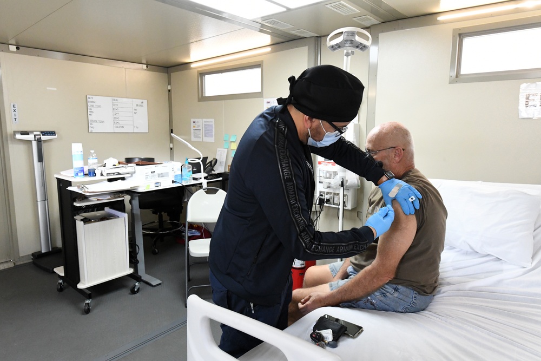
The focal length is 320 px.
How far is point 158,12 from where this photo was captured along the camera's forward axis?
227 centimetres

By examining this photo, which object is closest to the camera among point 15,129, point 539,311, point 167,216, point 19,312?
point 539,311

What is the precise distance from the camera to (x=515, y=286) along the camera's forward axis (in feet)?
5.37

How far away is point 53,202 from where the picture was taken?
143 inches

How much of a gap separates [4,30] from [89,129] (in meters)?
1.27

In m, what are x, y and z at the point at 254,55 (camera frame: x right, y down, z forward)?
(-0.17, -1.32, 3.40)

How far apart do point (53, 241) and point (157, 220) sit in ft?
4.05

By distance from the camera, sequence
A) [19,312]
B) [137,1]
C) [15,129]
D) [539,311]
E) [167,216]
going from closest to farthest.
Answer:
1. [539,311]
2. [137,1]
3. [19,312]
4. [15,129]
5. [167,216]

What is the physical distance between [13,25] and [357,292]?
3.22m

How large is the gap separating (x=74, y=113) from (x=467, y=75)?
12.8 feet

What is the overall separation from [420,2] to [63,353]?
3.18m

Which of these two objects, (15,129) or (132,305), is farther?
(15,129)

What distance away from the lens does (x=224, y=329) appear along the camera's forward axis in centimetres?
120

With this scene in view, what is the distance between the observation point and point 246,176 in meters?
1.04

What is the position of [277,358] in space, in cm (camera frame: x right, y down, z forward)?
(2, 59, 106)

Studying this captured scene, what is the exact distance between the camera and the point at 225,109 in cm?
376

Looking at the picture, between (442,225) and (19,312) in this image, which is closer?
(442,225)

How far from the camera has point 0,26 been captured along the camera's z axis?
259 centimetres

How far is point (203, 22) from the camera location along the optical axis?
2.48 metres

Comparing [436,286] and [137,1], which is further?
[137,1]

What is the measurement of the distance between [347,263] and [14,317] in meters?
2.48

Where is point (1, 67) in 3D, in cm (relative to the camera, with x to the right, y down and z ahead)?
(-262, -110, 313)

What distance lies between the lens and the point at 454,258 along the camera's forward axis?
1.95m
